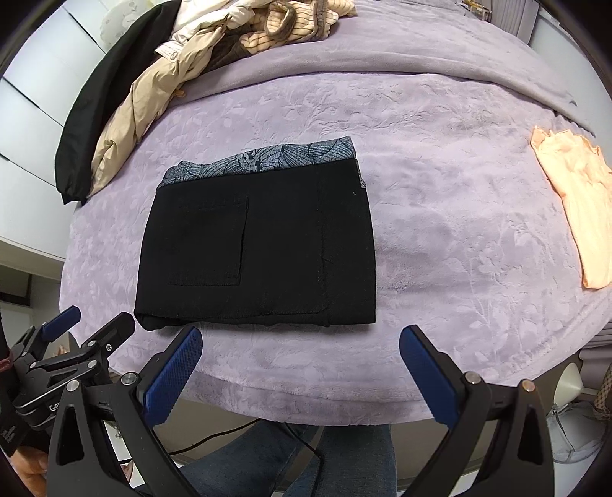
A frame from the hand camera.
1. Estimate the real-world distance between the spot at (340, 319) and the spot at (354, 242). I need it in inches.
2.8
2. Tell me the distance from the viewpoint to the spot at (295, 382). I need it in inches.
9.0
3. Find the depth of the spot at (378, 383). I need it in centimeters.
21.6
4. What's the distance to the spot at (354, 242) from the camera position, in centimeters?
21.4
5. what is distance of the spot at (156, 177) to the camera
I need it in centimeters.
37.2
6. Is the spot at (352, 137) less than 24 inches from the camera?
Yes
